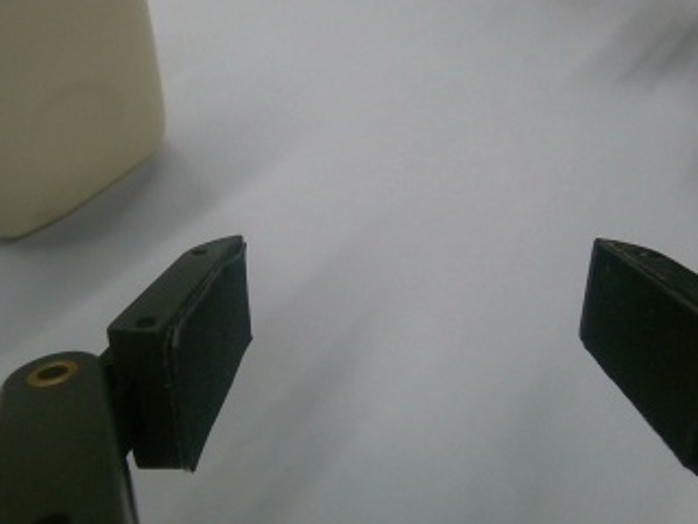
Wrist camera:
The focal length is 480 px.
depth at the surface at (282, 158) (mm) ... 209
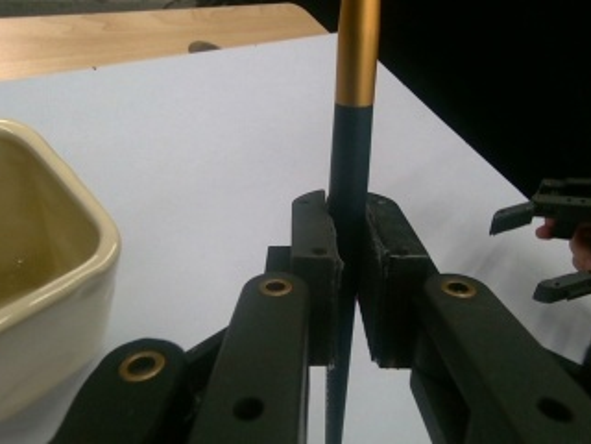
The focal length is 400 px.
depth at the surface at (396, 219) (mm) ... 94
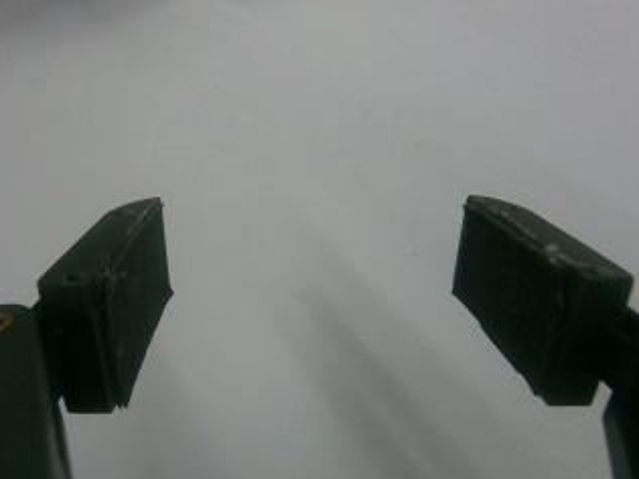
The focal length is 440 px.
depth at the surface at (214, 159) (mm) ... 218
